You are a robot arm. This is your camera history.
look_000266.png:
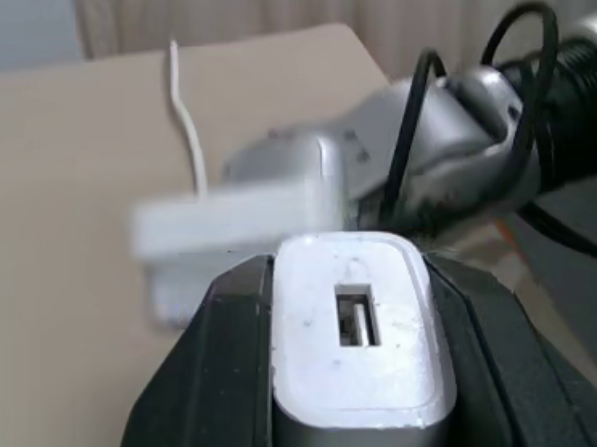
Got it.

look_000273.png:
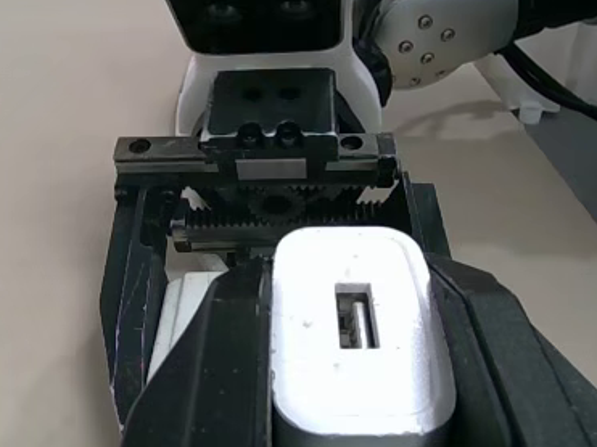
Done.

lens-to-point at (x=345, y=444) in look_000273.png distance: 71mm
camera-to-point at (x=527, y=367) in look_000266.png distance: 69mm
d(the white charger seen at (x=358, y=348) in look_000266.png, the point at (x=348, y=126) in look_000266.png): 181mm
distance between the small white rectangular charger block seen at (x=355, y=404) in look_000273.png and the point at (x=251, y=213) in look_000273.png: 115mm
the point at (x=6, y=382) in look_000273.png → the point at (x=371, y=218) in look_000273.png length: 115mm
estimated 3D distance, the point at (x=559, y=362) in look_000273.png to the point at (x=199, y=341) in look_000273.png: 41mm
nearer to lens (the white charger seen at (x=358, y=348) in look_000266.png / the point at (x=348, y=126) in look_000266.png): The white charger seen at (x=358, y=348) in look_000266.png
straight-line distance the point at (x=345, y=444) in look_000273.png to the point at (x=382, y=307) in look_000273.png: 20mm
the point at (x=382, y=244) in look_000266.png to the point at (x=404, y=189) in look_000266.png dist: 142mm
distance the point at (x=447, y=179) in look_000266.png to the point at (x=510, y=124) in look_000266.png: 32mm
